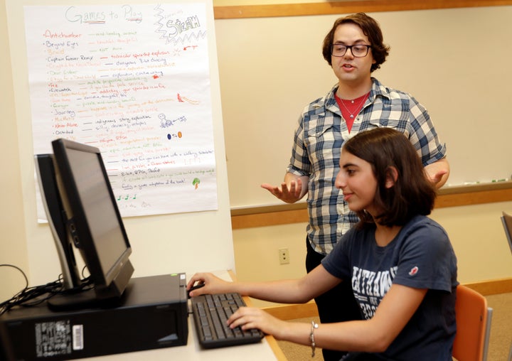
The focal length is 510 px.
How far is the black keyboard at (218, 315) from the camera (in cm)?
128.1
